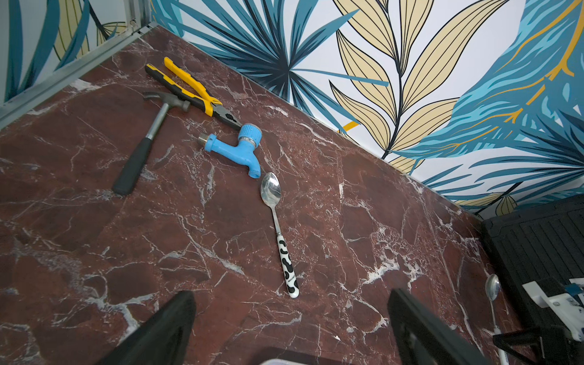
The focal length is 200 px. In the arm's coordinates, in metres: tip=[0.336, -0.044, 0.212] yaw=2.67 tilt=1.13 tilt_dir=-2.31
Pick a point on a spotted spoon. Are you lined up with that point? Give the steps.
Spotted spoon: at (277, 221)
Where the gripper would land if lowered straight down: (208, 315)
Error right in the picture ≈ 0.080 m
Error up in the picture ≈ 0.122 m
Picture right, in the arm's axes = (cos(yaw), sin(yaw)) = (cos(2.67), sin(2.67)) = (-0.891, 0.454)
Picture up, in the arm's axes = (-sin(yaw), cos(yaw)) = (-0.454, -0.891)
Move = error right * picture right + error up * picture up = 0.080 * (-0.891, 0.454) + 0.122 * (-0.454, -0.891) = (-0.127, -0.072) m
New position = tip + move = (0.336, -0.044) + (-0.127, -0.072) = (0.209, -0.116) m
Length of the move = sqrt((-0.127)^2 + (-0.072)^2) = 0.146 m
Lined up (within 0.02 m)? 0.146 >= 0.02, so no
